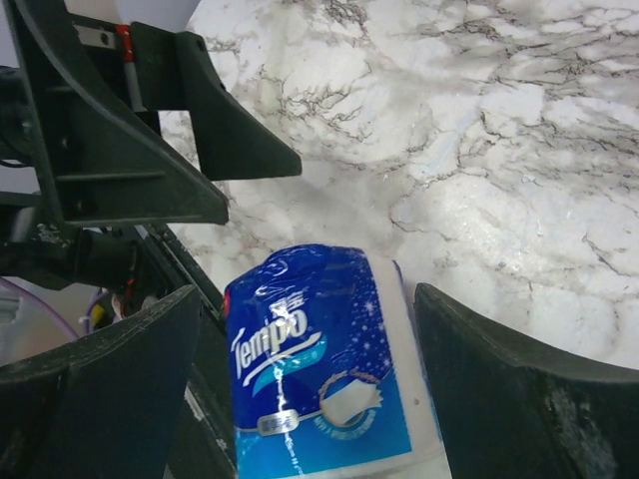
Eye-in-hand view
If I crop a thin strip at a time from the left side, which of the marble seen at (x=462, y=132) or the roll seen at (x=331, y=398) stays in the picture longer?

The marble.

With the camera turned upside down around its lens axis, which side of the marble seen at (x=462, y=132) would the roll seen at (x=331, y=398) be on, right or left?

Right.

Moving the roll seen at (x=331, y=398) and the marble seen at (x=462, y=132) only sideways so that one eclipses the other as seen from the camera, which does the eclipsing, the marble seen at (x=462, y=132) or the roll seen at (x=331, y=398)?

The roll.

